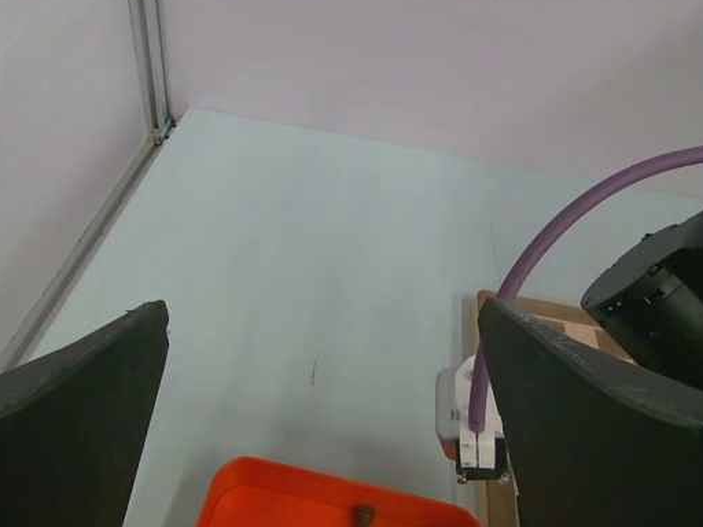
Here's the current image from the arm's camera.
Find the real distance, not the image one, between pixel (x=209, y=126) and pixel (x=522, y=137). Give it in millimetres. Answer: about 417 millimetres
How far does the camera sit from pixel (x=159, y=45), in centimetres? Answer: about 65.4 centimetres
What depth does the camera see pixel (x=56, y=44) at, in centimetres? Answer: about 48.6 centimetres
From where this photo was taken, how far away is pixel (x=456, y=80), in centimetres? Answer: about 66.2 centimetres
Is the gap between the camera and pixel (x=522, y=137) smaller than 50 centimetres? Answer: no
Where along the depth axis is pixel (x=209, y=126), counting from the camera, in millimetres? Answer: about 711 millimetres
